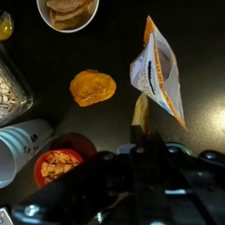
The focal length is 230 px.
Q: So how far away from us is point (x=175, y=142) in this picture? I need it in centimeters.
A: 47.8
Q: Determine whether point (x=28, y=58) is positioned farther from the camera than point (x=120, y=159). True or false?
A: True.
Q: What is the Euclidean distance between point (x=120, y=159) and point (x=193, y=212)? I need it in centimeters.
A: 5.0
